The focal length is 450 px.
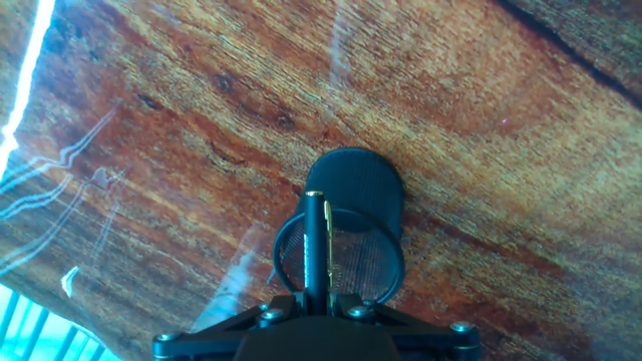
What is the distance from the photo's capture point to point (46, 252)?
0.497m

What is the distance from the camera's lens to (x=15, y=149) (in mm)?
435

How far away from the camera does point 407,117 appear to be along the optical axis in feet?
1.133

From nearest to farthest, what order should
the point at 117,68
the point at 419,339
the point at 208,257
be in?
the point at 419,339 < the point at 117,68 < the point at 208,257

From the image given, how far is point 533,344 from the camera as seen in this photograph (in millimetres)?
430

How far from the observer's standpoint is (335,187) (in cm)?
31.4

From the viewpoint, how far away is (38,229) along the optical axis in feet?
1.581

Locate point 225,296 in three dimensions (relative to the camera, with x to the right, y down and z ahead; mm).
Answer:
(-105, 127, 479)

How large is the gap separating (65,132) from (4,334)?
352 mm

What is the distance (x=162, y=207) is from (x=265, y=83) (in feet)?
0.559

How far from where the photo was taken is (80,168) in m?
0.431

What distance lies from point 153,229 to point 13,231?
0.562 ft

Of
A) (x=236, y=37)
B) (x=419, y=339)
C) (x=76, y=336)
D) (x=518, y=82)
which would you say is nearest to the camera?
(x=419, y=339)

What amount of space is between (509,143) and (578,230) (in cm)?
9.6

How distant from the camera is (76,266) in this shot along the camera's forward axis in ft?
1.637

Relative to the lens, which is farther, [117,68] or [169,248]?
[169,248]

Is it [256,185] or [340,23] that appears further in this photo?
[256,185]

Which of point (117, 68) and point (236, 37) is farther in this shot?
point (117, 68)

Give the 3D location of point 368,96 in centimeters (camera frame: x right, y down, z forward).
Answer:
(3.4, -6.0, 34.3)

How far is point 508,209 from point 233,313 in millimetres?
301

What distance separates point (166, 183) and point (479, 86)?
28.4 centimetres

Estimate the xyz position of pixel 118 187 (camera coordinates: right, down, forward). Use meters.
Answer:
(-0.196, 0.010, 0.434)

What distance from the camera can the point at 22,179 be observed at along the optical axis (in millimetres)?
453
